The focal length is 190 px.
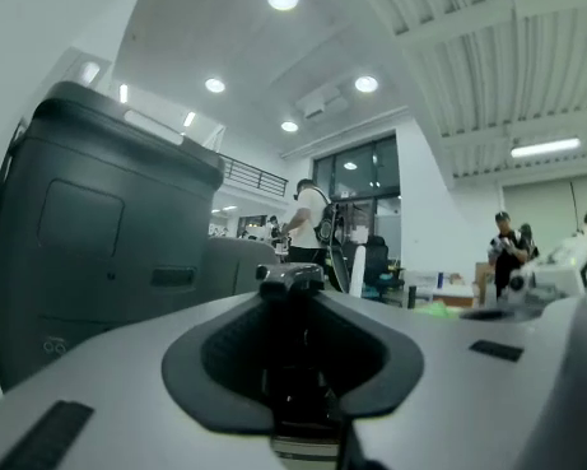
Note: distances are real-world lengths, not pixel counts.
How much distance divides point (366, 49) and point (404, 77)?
2862 millimetres

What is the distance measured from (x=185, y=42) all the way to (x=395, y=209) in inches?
258.91

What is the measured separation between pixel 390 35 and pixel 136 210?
6.172 ft

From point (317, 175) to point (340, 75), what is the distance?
3474 mm

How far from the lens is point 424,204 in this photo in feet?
13.267

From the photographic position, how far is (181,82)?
3.535 meters

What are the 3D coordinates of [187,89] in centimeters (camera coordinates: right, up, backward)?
(-291.1, 385.9, -383.7)

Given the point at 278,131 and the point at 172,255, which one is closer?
the point at 172,255

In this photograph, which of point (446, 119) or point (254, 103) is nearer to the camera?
point (446, 119)

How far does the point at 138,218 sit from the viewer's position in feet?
1.087

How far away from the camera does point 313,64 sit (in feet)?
10.618

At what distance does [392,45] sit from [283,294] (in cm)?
181.4

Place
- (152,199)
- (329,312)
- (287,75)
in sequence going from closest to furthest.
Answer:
(329,312), (152,199), (287,75)

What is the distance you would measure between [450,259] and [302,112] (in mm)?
5383

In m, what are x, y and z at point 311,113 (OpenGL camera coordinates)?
(0.514, 3.278, -4.540)

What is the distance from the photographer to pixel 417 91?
1313 mm

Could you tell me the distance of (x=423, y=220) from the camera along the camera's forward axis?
4.067 m

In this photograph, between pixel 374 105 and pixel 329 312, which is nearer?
pixel 329 312

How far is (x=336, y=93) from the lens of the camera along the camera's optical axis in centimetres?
403.1

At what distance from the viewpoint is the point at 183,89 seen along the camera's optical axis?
3813mm

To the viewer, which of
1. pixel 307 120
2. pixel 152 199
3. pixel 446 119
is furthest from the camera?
pixel 307 120

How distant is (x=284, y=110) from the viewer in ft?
15.802

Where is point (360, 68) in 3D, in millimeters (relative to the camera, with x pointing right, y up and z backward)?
(1580, 3664, -3166)
